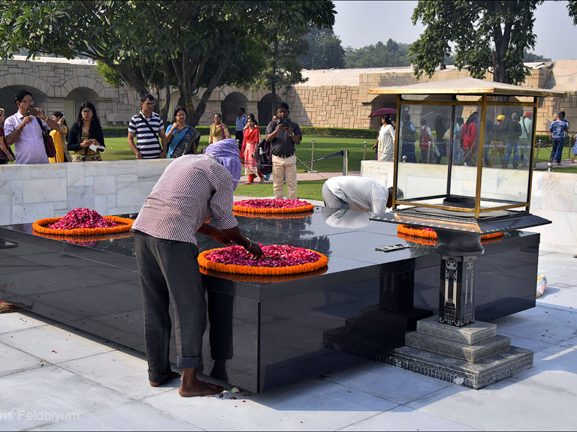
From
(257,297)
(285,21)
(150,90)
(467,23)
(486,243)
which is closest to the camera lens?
(257,297)

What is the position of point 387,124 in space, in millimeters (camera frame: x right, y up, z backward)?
(1948, 1815, -13065)

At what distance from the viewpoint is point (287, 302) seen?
4332 millimetres

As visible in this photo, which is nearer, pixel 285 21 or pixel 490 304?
pixel 490 304

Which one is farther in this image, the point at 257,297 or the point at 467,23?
the point at 467,23

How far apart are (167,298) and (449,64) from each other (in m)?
41.5

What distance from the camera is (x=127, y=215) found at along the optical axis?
7.26 meters

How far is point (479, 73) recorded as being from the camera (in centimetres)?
2566

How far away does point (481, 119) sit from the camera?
180 inches

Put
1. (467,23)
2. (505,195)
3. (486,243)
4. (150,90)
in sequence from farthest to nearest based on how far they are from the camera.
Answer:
1. (150,90)
2. (467,23)
3. (486,243)
4. (505,195)

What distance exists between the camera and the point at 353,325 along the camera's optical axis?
4.87 m

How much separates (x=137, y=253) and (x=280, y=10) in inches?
519

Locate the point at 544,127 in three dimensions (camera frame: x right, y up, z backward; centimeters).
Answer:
(1137, 392, -2954)

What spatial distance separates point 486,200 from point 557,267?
160 inches

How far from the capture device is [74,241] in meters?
5.66

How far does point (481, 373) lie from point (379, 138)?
905 centimetres

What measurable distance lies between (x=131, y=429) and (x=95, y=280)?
6.14ft

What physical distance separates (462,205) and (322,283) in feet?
4.43

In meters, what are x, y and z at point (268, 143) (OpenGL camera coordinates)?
(-0.34, 1.24, -11.26)

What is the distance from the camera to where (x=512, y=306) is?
6305 millimetres

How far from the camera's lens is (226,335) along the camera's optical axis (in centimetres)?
435

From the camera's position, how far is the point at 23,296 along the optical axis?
6044 mm

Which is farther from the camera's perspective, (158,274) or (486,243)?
(486,243)
